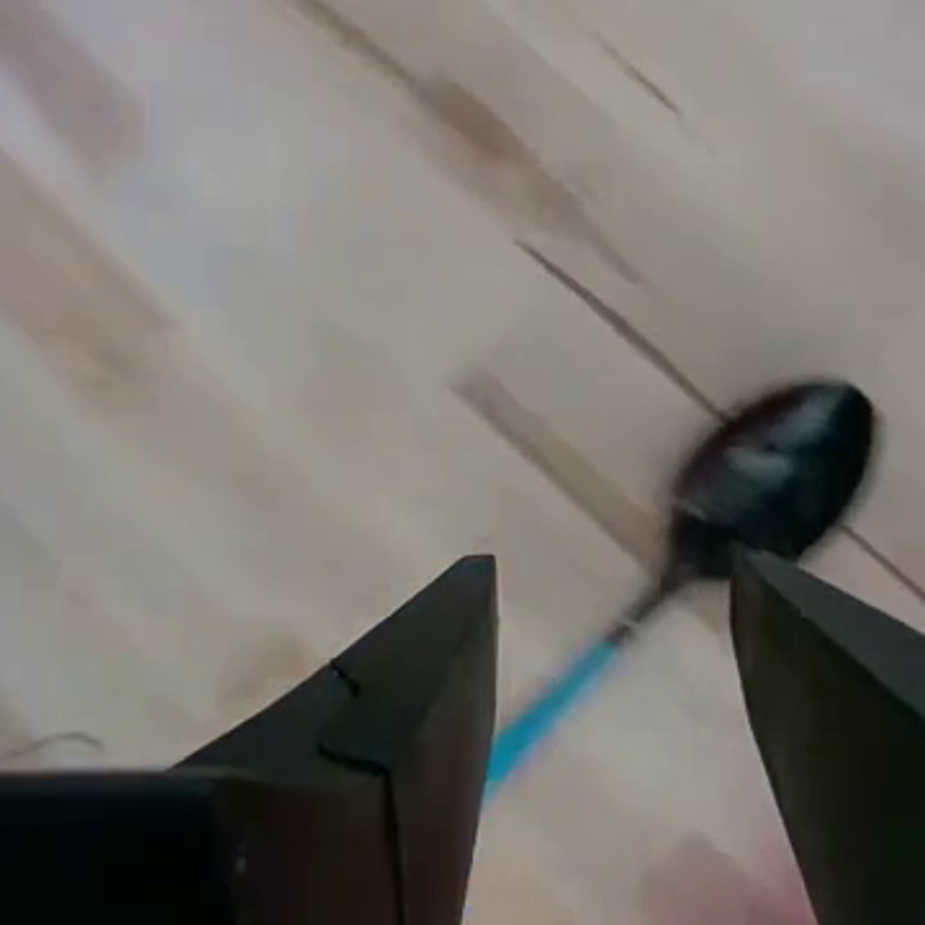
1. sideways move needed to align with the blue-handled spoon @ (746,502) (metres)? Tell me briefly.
Best guess: 0.04 m to the right.
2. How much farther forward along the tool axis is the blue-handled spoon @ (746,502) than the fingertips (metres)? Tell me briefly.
Around 0.10 m to go.
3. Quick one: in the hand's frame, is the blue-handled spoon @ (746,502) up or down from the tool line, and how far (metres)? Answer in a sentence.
Move 0.03 m down.
